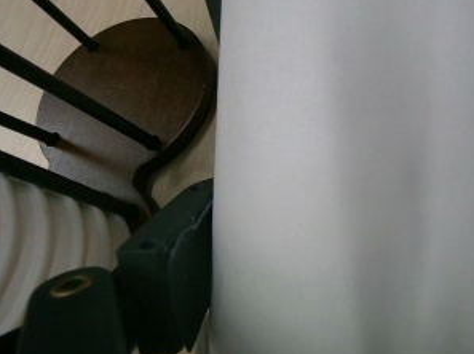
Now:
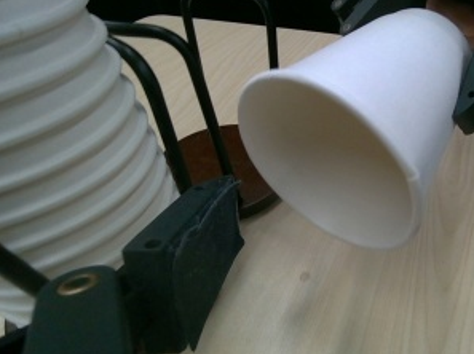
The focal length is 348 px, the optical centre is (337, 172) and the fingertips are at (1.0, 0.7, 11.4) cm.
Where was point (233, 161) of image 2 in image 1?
[132, 83]
